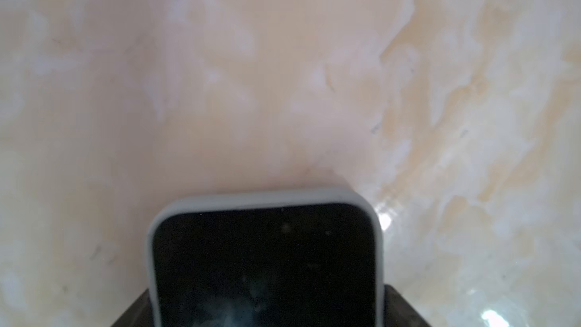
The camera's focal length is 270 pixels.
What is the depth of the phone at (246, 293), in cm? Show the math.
True size ≈ 7.2 cm
Edge pixels: (150, 294), (382, 293)
Apparent size = √((382 - 150)² + (294 - 293)²) = 232 px
Depth = focal length · true size / apparent size = 270 · 7.2 / 232 = 8.4 cm
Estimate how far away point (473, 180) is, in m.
0.10
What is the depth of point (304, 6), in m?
0.09
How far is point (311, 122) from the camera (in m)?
0.09
